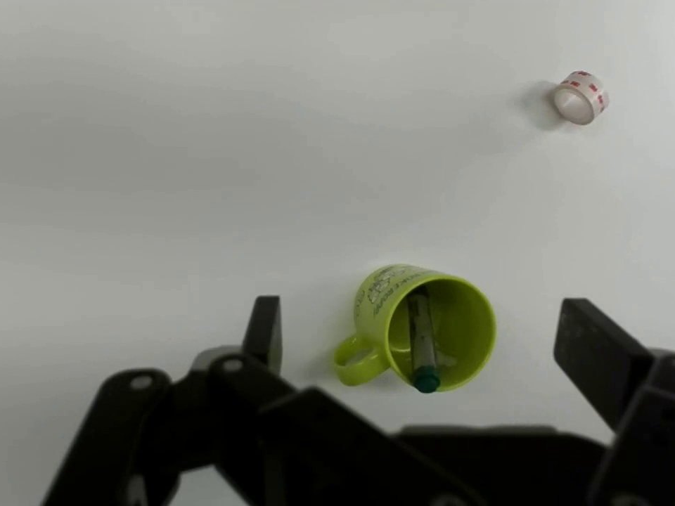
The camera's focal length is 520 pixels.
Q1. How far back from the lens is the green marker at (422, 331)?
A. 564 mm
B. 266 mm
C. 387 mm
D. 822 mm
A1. C.

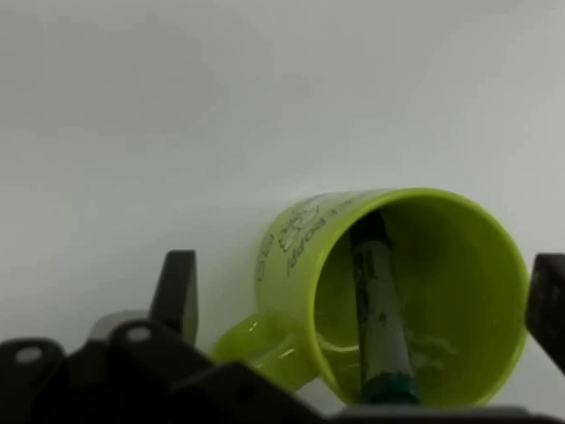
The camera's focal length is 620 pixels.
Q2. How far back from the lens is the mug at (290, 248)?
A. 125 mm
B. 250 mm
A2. B.

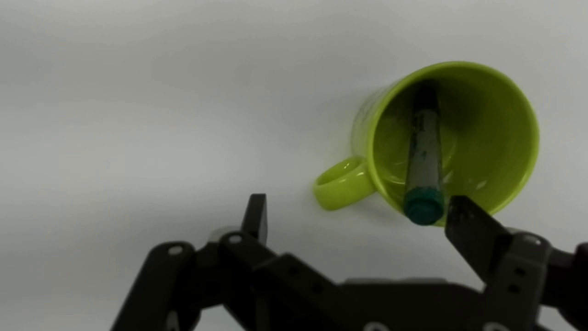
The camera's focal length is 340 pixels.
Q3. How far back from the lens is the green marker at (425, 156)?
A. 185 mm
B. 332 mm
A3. A.

